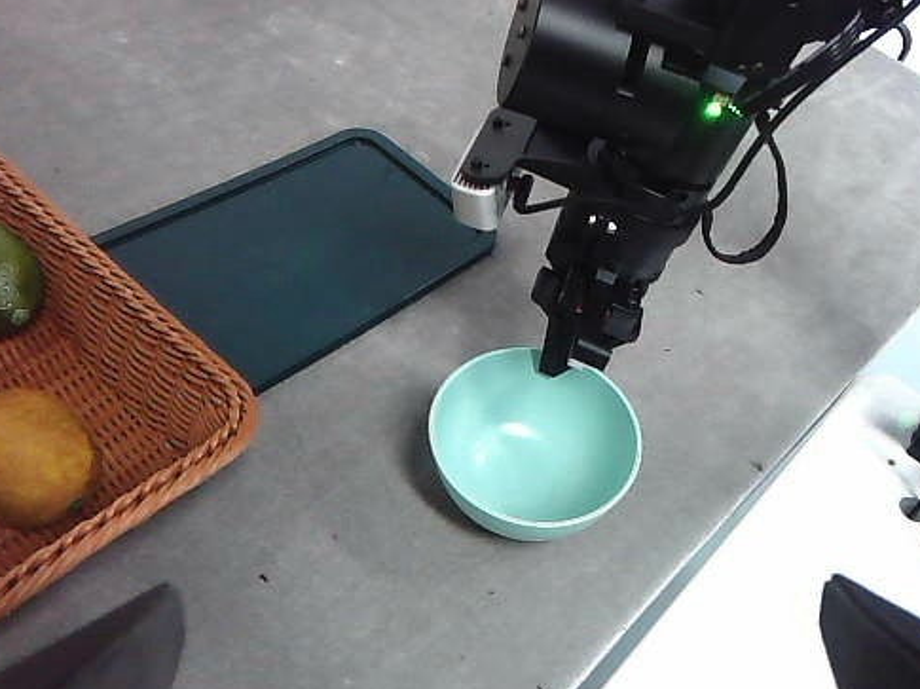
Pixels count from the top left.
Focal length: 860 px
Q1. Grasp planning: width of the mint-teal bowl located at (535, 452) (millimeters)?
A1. About 123 millimeters.

